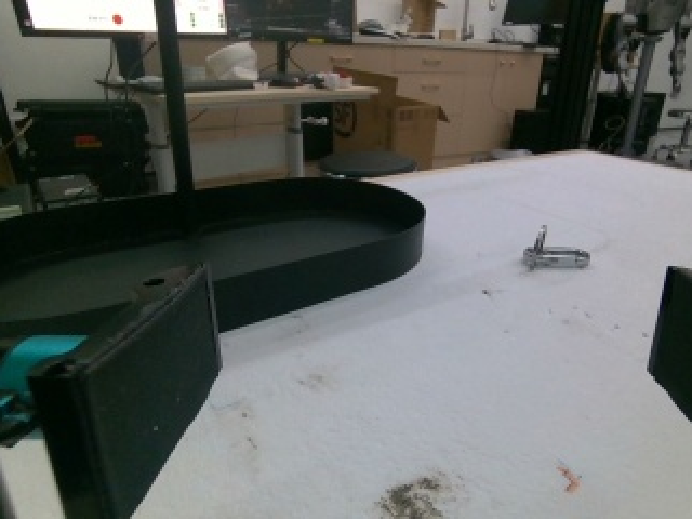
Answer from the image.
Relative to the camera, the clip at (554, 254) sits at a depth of 325 mm.
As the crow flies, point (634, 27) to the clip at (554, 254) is 3512 mm.
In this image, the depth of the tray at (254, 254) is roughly 342 mm.
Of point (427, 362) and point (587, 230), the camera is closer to point (427, 362).
